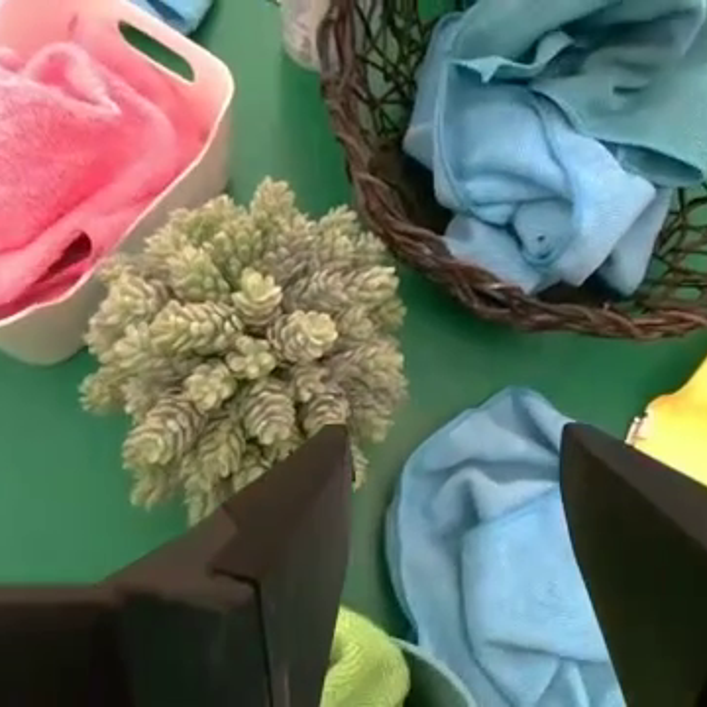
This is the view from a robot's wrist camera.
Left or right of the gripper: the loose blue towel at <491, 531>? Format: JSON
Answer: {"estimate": "right"}
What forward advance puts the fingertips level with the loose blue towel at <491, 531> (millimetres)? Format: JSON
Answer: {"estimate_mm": 188}
